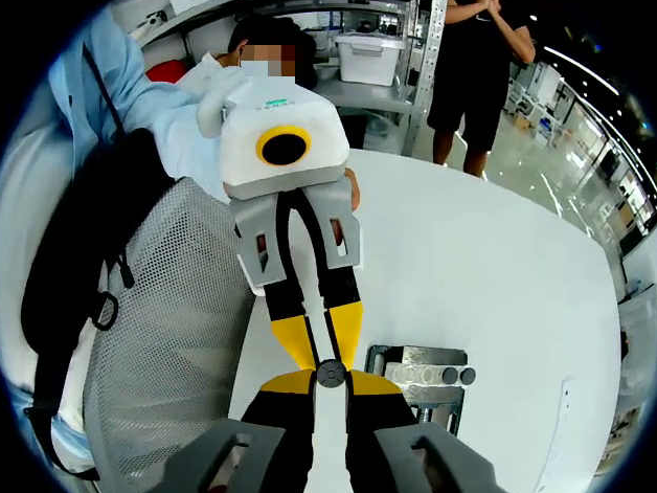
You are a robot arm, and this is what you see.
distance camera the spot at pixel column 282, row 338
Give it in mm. I'd say 125 millimetres.
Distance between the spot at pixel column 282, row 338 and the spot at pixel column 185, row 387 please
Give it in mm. Approximately 254 millimetres.
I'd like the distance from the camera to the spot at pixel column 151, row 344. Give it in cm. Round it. 18 centimetres.
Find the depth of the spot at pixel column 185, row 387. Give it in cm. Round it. 22 centimetres from the camera.
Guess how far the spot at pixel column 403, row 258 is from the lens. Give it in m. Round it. About 0.31 metres from the camera.
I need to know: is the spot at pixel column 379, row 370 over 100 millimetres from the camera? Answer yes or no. Yes.
